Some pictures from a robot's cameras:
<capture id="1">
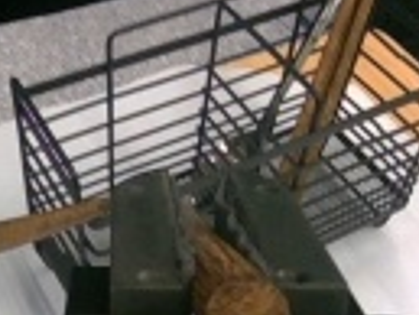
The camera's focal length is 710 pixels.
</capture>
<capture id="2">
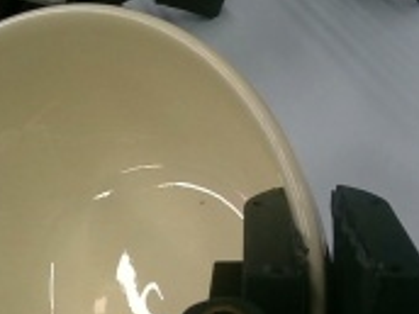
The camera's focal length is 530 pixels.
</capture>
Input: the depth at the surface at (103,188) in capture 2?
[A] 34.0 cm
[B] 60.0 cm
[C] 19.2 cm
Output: [C]
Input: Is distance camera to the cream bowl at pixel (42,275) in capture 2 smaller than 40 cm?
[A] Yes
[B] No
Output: [A]
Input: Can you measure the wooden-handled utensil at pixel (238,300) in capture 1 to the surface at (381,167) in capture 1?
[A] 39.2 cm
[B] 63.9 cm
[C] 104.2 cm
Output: [A]
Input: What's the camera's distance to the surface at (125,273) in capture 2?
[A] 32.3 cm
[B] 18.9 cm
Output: [B]
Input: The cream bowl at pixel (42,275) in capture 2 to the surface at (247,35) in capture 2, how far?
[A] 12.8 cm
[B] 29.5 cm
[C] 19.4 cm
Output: [C]
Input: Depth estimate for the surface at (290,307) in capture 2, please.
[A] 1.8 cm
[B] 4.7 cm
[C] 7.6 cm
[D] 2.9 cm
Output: [C]
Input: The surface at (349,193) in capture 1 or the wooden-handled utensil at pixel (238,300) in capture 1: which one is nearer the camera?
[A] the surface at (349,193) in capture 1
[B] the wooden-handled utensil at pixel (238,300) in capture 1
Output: [B]
